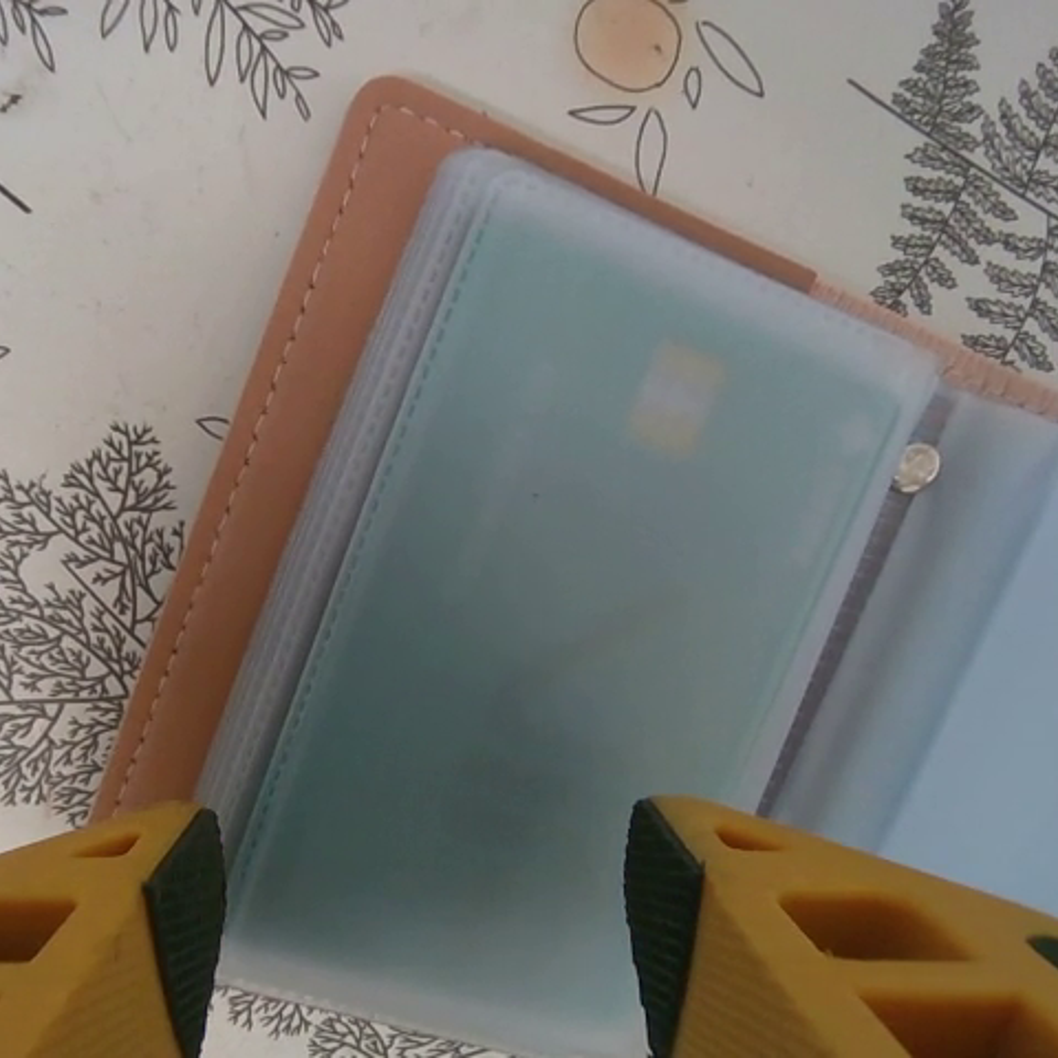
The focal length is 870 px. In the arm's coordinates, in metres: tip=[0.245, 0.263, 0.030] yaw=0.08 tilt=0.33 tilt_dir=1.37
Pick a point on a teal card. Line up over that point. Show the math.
Teal card: pixel (662, 419)
Going straight down, the gripper lands at: (419, 804)
Offset right in the picture ≈ 0.029 m
Offset up in the picture ≈ 0.045 m
Picture right, in the arm's axes = (cos(yaw), sin(yaw)) = (cos(0.08), sin(0.08)) = (0.997, 0.080)
Picture up, in the arm's axes = (-sin(yaw), cos(yaw)) = (-0.080, 0.997)
Move = offset right × picture right + offset up × picture up = 0.029 × (0.997, 0.080) + 0.045 × (-0.080, 0.997) = (0.025, 0.047) m
New position = tip + move = (0.245, 0.263) + (0.025, 0.047) = (0.270, 0.310) m
Distance to move = √(0.025² + 0.047²) = 0.053 m
Lined up before the move (within 0.02 m)? 0.053 ≥ 0.02, so no
